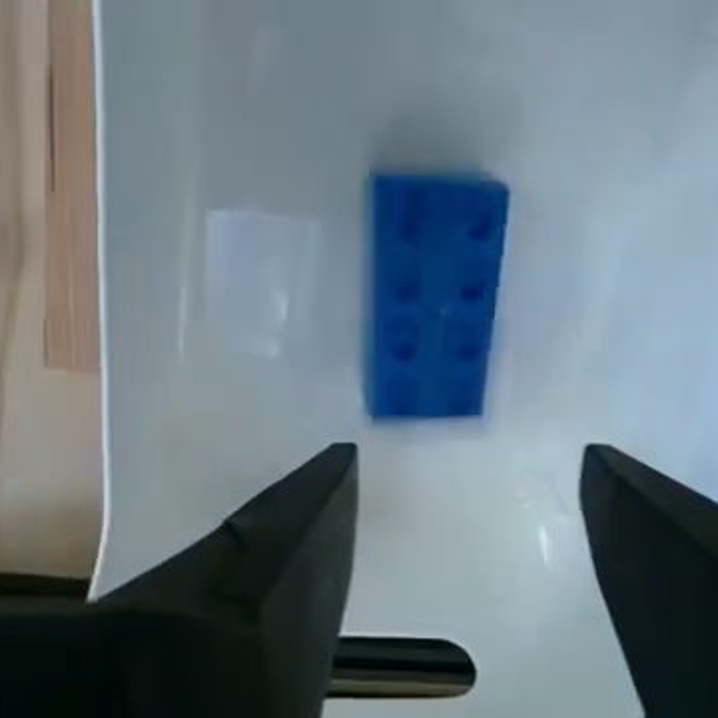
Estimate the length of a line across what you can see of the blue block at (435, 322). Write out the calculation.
Real size ≈ 6.7 cm
Edge pixels: (433, 417), (439, 173)
Size in the image = sqrt((439 - 433)^2 + (417 - 173)^2) = 244 px
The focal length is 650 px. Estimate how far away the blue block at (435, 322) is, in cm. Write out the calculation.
Distance = focal length * real size / size in the image = 650 * 6.7 / 244 = 17.8 cm
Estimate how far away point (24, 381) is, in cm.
18.3
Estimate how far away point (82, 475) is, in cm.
20.1
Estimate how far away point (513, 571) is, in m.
0.237
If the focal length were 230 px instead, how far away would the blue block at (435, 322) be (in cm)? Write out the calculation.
Distance = focal length * real size / size in the image = 230 * 6.7 / 244 = 6.3 cm
